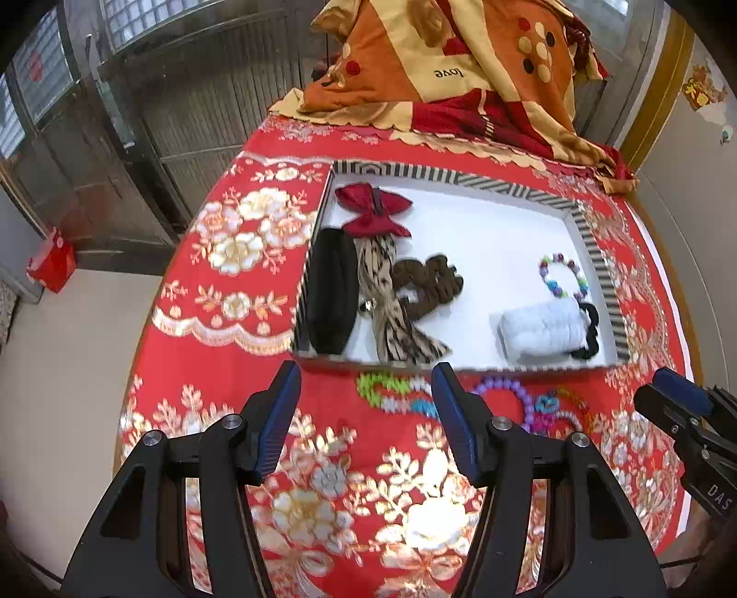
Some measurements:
Is pixel [398, 530] located more distant from the camera compared to the red bow @ [373, 212]?
Nope
Tell me the distance from the camera to pixel [485, 242].
Around 29.3 cm
closest to cam between pixel [481, 411] and the leopard-print ribbon @ [392, 318]?
Pixel [481, 411]
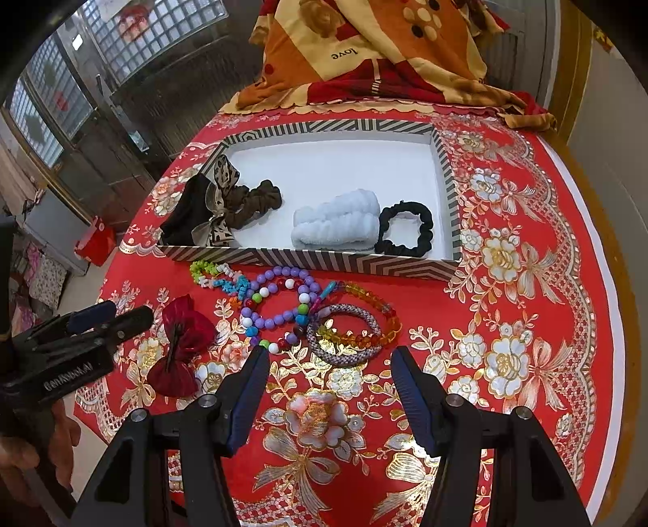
Is the striped tray @ [324, 264] located more distant from the camera compared to the brown scrunchie @ [253, 203]?
Nope
Tell me the distance from the camera to pixel [286, 185].
Around 29.9 cm
closest to cam between the black scrunchie @ [405, 229] and pixel [134, 223]?
The black scrunchie @ [405, 229]
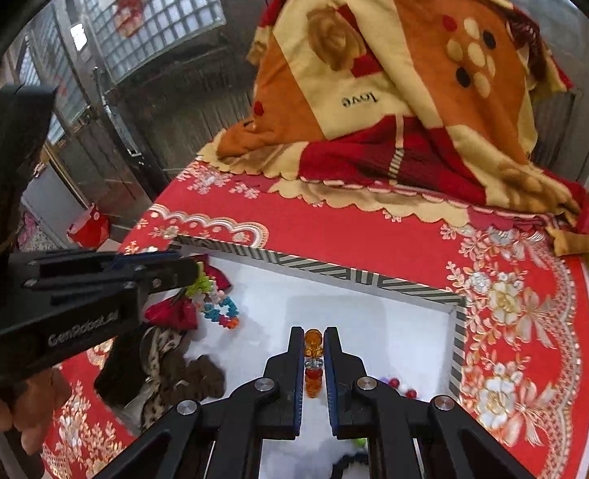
Is the green ornament @ [201, 284] located more distant from the camera compared to pixel [336, 230]?
Nope
Tell me the distance from the camera to pixel [477, 198].
Around 27.3 cm
closest to cam between pixel [263, 320] and pixel [342, 71]?
Pixel [263, 320]
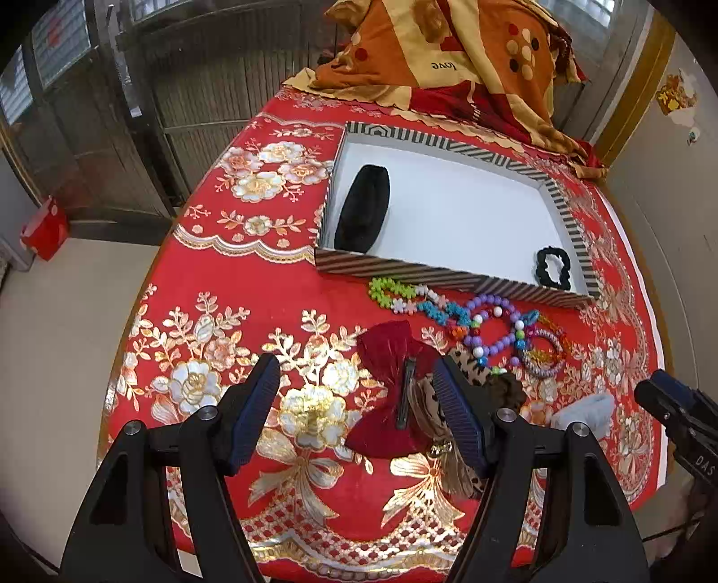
Is the red velvet bow clip @ [390, 395] located more distant from the camera compared to the striped box @ [395, 267]?
Nope
Tell me the distance from the camera to pixel [201, 294].
Around 23.3 cm
closest to cam between the black pouch @ [363, 210] and the black scrunchie @ [553, 267]?
The black pouch
